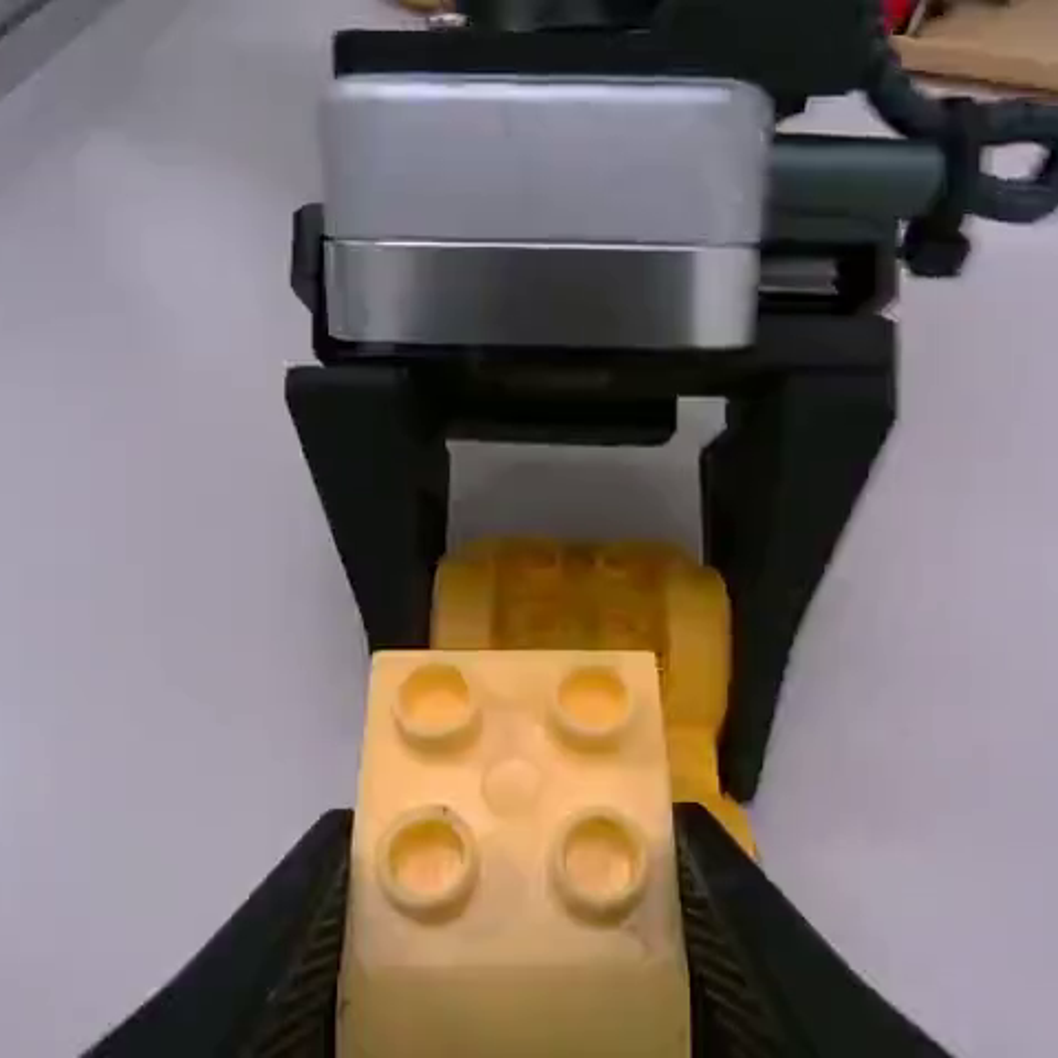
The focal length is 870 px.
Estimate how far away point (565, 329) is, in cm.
12.0
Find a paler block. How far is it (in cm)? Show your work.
Pixel: (516, 973)
Edges: (351, 851), (675, 851)
Span in the image = 675 − 351 = 324 px
Actual span ≈ 3.1 cm
Depth = focal length × actual span ÷ span in the image = 870 × 3.1 ÷ 324 = 8.3 cm
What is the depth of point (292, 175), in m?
0.30
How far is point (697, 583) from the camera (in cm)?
15.5
